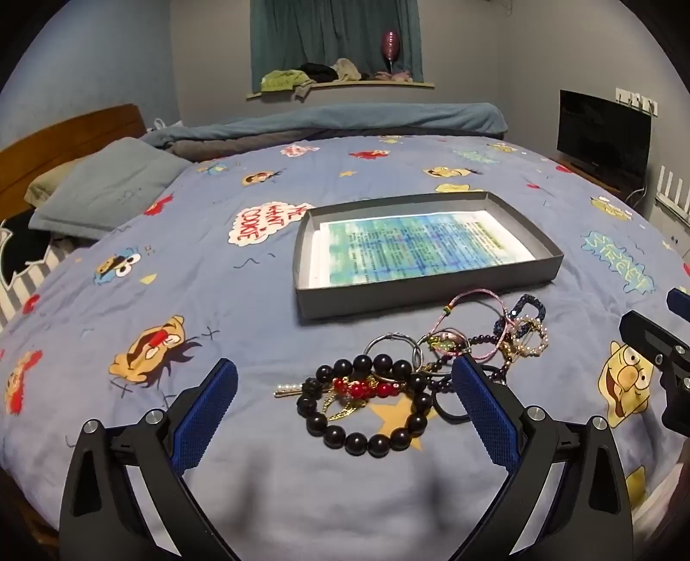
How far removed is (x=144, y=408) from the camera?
16.3 centimetres

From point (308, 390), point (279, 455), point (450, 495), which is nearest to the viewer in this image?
point (450, 495)

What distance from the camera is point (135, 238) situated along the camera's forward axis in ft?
1.409

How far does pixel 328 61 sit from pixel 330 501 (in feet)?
9.840

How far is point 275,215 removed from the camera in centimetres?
44.1

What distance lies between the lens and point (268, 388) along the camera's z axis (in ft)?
0.621

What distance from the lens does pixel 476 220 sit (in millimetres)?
363

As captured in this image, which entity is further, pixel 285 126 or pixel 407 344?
pixel 285 126

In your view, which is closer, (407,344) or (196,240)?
(407,344)

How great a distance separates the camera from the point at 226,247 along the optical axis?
0.372m

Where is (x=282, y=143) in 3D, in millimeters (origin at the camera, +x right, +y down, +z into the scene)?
(-276, -619, 1026)

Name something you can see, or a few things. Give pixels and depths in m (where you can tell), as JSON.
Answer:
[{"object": "wooden headboard", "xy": [64, 143]}, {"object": "shallow grey box", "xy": [424, 294], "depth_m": 0.235}, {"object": "pink cord bracelet", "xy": [478, 298]}, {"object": "rolled blanket", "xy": [345, 121], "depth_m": 1.030}, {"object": "silver bangle", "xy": [390, 341]}, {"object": "black bead bracelet", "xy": [366, 414]}]

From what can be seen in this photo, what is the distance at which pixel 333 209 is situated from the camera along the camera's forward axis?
1.237ft

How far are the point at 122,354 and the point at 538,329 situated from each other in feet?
1.388

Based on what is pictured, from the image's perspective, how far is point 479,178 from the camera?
1.736 ft

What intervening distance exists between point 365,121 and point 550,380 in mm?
1199

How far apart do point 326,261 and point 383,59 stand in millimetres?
2936

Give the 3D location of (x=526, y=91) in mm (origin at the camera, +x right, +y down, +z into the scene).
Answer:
(1455, -1555, 1314)
